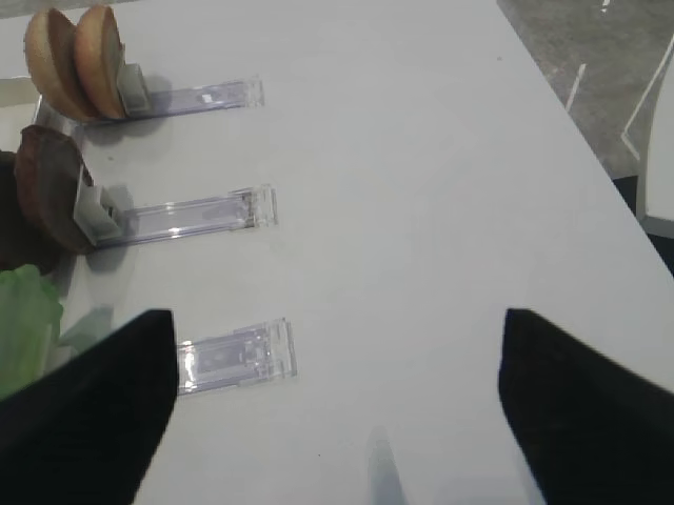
How far away from the viewer does the lettuce at (24, 321) sit? Reply in plain English. Answer: Looking through the camera, the lettuce at (24, 321) is about 0.285 metres away.
In this photo, does pixel (150, 263) lie less than 0.72 metres from the point the shot was taken from? Reply YES or NO. Answer: YES
How far is pixel (219, 425) from me, looking through this camera? Reply in plain English. Answer: The z-distance from the camera to pixel (219, 425) is 0.313 metres.
does pixel (137, 221) sit closer to the lens than pixel (442, 57) does
Reply YES or NO. Answer: YES
Tell me the distance between the camera and pixel (351, 467). Reply in plain English. Answer: From where the picture was taken, pixel (351, 467) is about 0.296 metres away.
